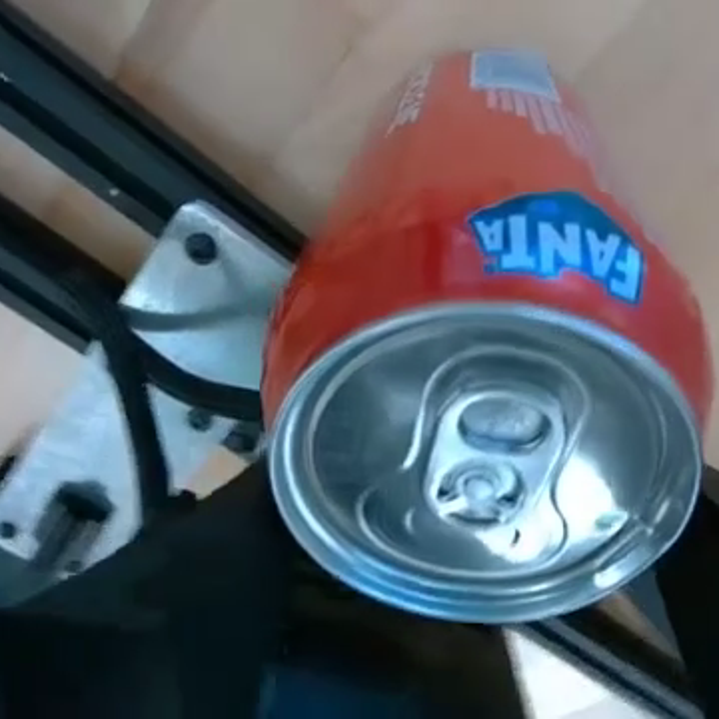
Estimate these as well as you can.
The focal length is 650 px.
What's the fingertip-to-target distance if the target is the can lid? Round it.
4 cm

